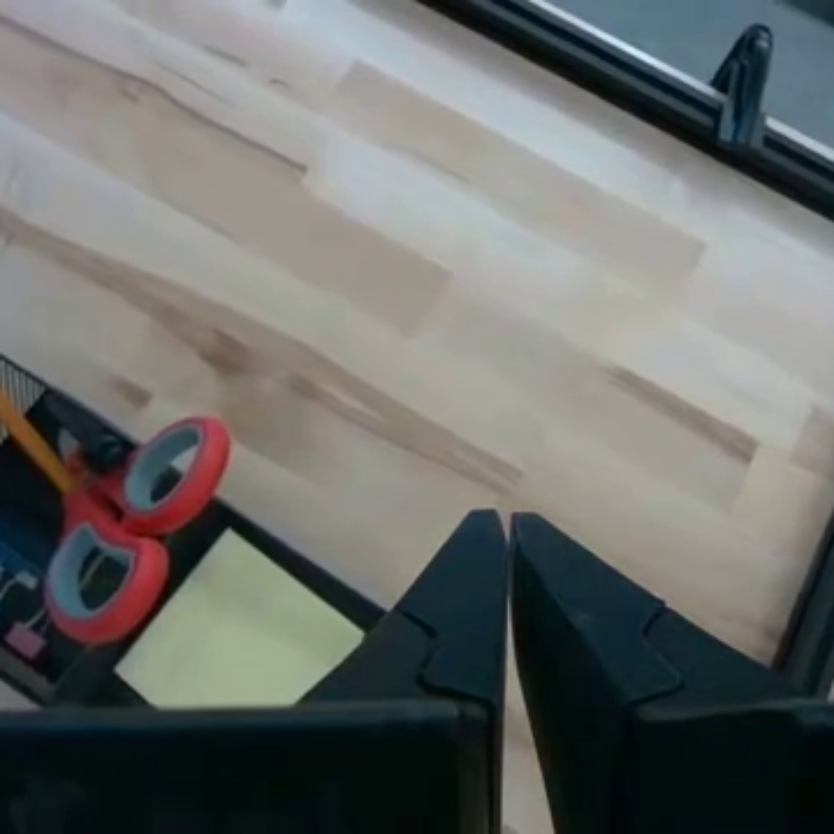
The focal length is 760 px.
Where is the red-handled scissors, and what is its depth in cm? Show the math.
Location: (116, 513)
Edge pixels: (60, 629), (164, 430)
Size in pixels = √((164 − 60)² + (629 − 430)²) = 225 px
Real size ≈ 6.7 cm
Distance = focal length × real size / size in pixels = 760 × 6.7 / 225 = 22.6 cm
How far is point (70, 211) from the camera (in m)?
0.393
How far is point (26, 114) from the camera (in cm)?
40.5
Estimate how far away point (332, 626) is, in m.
0.350
